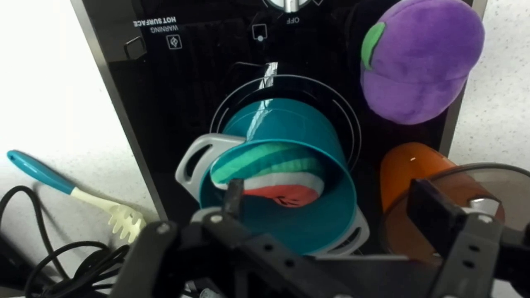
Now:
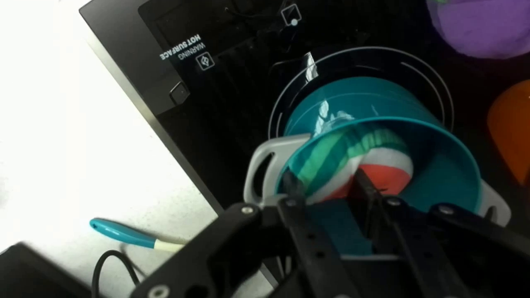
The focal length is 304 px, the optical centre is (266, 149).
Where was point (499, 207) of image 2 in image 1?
[363, 228]
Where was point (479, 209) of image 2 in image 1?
[349, 228]
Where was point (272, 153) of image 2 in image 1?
[210, 145]
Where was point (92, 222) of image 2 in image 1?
[11, 154]
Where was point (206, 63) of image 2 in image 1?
[174, 43]
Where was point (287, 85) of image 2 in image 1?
[243, 86]
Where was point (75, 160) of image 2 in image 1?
[11, 88]
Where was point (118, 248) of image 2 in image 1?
[31, 186]
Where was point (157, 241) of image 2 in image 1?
[76, 188]
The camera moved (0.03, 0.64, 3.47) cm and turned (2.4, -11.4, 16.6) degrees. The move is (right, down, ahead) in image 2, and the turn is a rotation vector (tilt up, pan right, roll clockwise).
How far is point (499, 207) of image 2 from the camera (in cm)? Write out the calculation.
Same point in image 1: (363, 228)
Lens distortion: small
Without the rotation = (363, 228) rotated by (-2.4, 11.4, -16.6) degrees = (459, 206)
Parallax in x = 459 − 499 = -40 px
Pixels from centre = 459 − 266 = 193 px
Depth = (focal length × move right − pixels from centre × move ahead) ÷ parallax = (304 × 0.03 − 193 × 3.47) ÷ (-40) = (9.12 − 669.71) ÷ (-40) = -660.59 ÷ (-40) = 16.5 cm
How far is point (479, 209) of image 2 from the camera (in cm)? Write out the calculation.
Same point in image 1: (349, 228)
Lens distortion: small
Without the rotation = (349, 228) rotated by (-2.4, 11.4, -16.6) degrees = (443, 210)
Parallax in x = 443 − 479 = -36 px
Pixels from centre = 443 − 266 = 177 px
Depth = (focal length × move right − pixels from centre × move ahead) ÷ parallax = (304 × 0.03 − 177 × 3.47) ÷ (-36) = (9.12 − 614.19) ÷ (-36) = -605.07 ÷ (-36) = 16.8 cm
